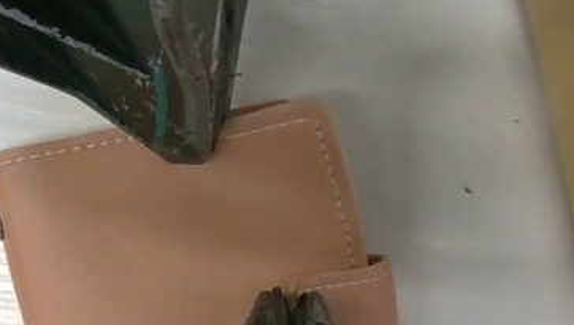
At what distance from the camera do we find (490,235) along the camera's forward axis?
0.572ft

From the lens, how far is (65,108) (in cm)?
16.4

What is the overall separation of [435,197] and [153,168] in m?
0.07

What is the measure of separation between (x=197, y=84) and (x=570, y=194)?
0.366 ft

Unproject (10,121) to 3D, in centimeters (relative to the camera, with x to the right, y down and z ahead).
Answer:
(-6.4, -0.9, 16.3)

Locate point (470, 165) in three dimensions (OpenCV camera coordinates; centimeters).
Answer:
(4.7, 0.1, 17.4)

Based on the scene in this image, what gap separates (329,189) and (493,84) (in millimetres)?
55

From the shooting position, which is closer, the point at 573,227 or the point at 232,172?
the point at 232,172

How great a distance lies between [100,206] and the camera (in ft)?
0.49

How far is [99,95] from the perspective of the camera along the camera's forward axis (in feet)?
0.44

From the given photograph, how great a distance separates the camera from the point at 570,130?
16.1 cm

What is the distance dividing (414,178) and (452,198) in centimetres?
1.1

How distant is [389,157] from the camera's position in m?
0.17

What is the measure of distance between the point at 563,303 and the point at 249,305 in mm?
85

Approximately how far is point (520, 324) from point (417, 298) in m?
0.03

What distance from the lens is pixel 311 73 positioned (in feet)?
0.56

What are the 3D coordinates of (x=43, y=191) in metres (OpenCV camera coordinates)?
(-0.052, 0.006, 0.148)

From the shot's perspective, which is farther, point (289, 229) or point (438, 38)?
point (438, 38)

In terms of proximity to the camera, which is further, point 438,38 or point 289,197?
point 438,38

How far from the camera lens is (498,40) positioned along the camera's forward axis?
0.571 ft

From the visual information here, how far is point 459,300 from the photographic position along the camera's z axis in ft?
0.57
